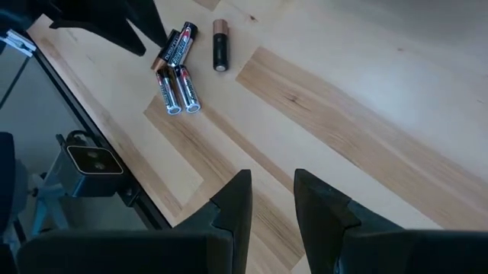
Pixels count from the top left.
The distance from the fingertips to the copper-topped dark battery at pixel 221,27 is 18.3 centimetres.
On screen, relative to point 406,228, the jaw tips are higher.
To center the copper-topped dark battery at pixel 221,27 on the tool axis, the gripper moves 3.5 centimetres left and 7.4 centimetres up.
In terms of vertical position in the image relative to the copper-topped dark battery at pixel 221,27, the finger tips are further down.
